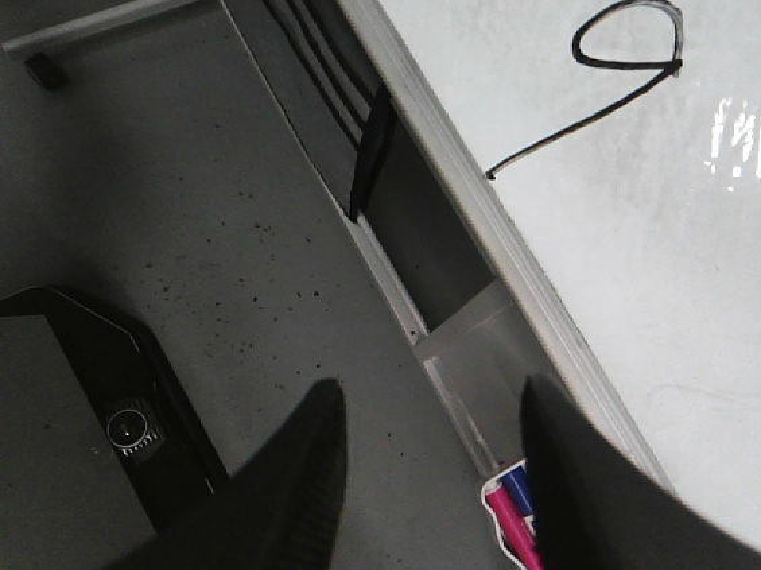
Please say if the marker seen at [519, 538] is on the left or right of the tool. right
How much does the wrist need to advance for the fingertips to be even with the marker seen at [519, 538] (mm)? No need to be exact. 240
The marker seen at [519, 538] - up or down from the gripper axis in the wrist image? down
